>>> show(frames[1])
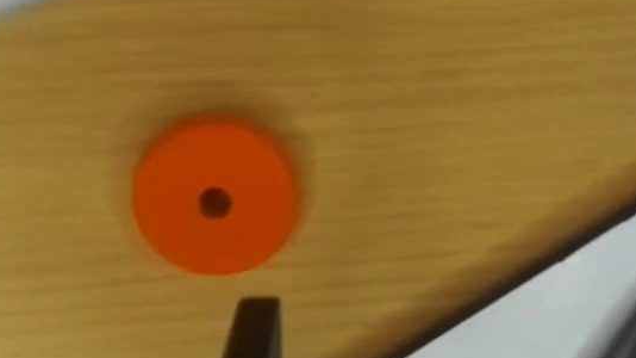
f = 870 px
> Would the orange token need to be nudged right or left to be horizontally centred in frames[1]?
right
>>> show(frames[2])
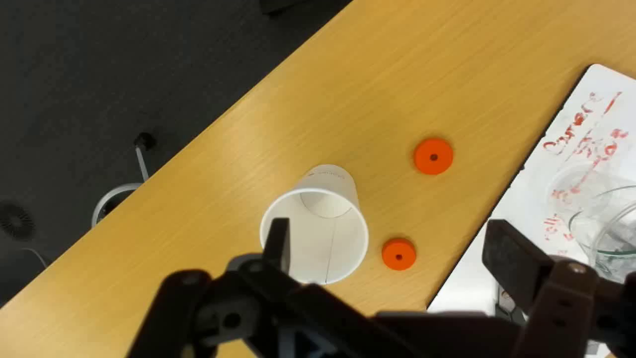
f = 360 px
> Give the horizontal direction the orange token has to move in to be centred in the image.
left
